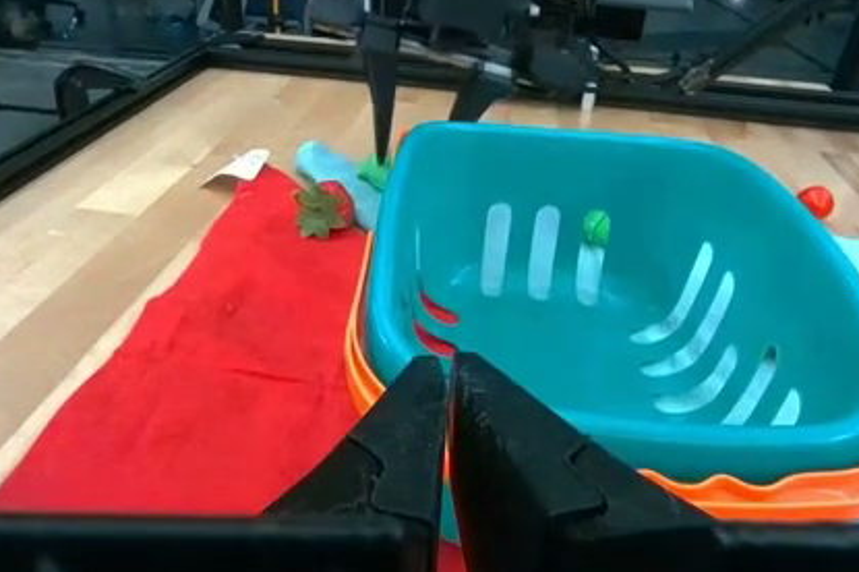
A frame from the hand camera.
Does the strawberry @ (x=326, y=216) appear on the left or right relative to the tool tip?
My answer: left.
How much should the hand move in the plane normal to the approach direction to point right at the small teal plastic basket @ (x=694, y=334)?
It's 13.7 centimeters to the right and 8.3 centimeters down.
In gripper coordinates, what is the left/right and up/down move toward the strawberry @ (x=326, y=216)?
To center the strawberry @ (x=326, y=216) on the tool axis, the gripper moves 4.8 centimeters to the left and 5.6 centimeters down.
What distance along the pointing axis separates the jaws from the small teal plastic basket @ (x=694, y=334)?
Roughly 19.4 centimeters ahead of the tips.
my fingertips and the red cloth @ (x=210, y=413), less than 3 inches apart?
no
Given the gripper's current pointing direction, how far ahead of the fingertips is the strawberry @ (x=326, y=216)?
Estimated 30.6 centimeters.
